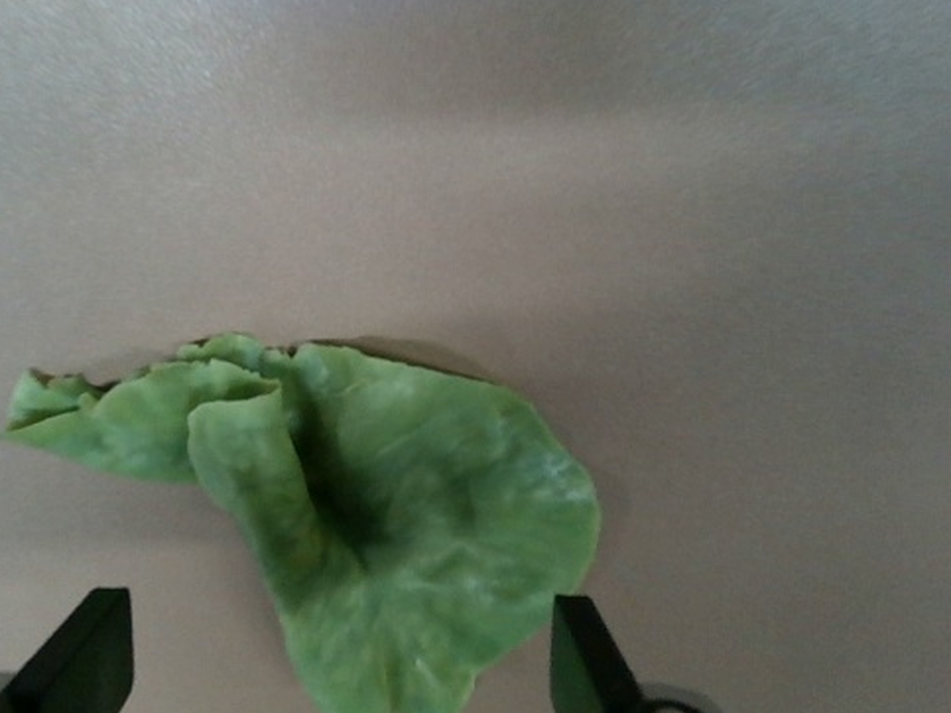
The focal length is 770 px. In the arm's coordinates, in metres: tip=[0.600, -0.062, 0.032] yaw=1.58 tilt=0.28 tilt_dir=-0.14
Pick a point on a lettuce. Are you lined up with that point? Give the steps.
Lettuce: pixel (367, 518)
Going straight down, the gripper lands at: (350, 578)
Error right in the image ≈ 0.004 m
Error up in the image ≈ 0.010 m
Image right, in the arm's axes = (cos(yaw), sin(yaw)) = (cos(1.58), sin(1.58)) = (-0.009, 1.000)
Image up, in the arm's axes = (-sin(yaw), cos(yaw)) = (-1.000, -0.009)
Move = error right × image right + error up × image up = 0.004 × (-0.009, 1.000) + 0.010 × (-1.000, -0.009) = (-0.010, 0.004) m
Target = tip + move = (0.600, -0.062) + (-0.010, 0.004) = (0.590, -0.058) m
Length of the move = √((-0.010)² + 0.004²) = 0.011 m
Lined up (within 0.02 m)? 0.011 < 0.02, so yes
